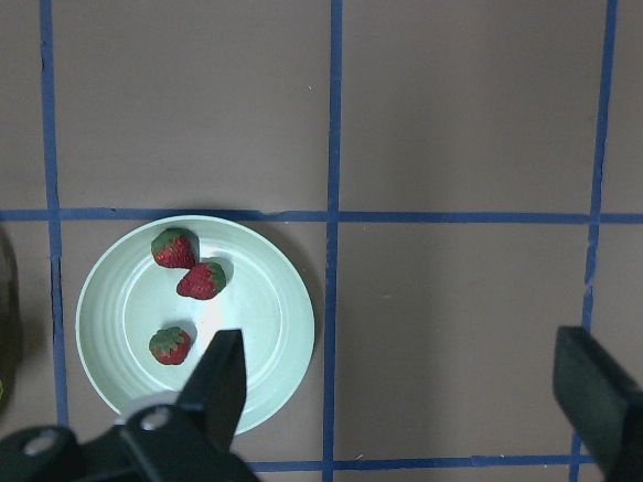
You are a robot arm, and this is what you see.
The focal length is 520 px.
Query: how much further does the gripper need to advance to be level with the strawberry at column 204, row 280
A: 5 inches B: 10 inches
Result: B
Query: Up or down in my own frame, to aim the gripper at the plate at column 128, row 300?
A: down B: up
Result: A
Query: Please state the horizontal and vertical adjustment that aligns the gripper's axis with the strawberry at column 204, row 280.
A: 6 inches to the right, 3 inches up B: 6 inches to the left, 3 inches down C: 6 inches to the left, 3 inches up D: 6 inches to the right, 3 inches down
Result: B
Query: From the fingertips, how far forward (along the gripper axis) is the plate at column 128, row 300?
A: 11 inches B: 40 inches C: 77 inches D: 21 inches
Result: A
